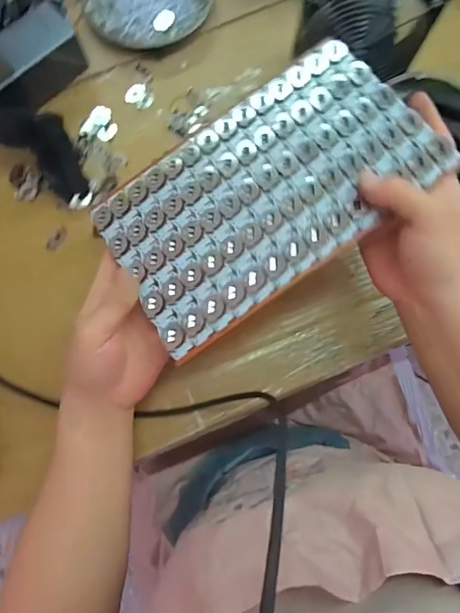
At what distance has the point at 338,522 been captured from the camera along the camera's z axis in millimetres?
257

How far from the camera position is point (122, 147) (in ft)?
1.405

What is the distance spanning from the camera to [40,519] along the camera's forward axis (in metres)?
0.319

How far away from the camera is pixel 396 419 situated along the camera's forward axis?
50.6 centimetres

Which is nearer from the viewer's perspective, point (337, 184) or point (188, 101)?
point (337, 184)

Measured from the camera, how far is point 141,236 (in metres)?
0.326

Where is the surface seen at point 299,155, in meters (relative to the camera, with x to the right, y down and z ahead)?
(0.053, -0.116, 0.311)

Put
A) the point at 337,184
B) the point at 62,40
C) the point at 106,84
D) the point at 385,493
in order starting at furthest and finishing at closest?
1. the point at 106,84
2. the point at 62,40
3. the point at 337,184
4. the point at 385,493

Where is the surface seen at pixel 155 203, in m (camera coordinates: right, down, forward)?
(-0.060, -0.084, 0.330)

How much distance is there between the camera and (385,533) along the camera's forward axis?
0.241 metres

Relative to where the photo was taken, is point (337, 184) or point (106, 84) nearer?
point (337, 184)

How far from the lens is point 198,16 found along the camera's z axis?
1.444 ft

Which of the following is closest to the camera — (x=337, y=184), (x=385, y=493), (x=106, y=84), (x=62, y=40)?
(x=385, y=493)

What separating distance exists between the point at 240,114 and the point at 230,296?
0.502 ft

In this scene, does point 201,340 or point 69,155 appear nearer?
point 201,340

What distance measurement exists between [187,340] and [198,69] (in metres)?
0.323

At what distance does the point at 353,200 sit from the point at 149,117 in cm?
26.0

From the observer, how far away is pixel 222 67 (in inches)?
17.50

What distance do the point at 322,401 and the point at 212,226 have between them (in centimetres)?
29.0

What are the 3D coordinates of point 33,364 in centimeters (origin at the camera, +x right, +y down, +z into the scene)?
(-18.7, 5.4, 39.8)

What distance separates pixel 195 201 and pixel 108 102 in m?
0.208

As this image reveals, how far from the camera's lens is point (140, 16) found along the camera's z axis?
1.433 ft

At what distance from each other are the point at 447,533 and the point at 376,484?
4.7cm
